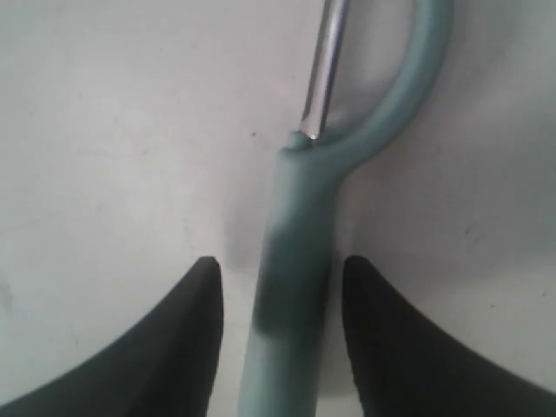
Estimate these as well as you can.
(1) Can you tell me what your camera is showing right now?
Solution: Two dark gripper fingers are on either side of a blue-green handle with a curved arm and a thin metal rod at its top, lying on a pale, speckled surface.
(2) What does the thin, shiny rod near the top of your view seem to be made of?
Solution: Metal
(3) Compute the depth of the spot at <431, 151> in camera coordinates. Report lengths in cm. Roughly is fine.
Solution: Roughly 11 centimeters from the viewpoint.
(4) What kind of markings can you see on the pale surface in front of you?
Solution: Small, faint dark specks
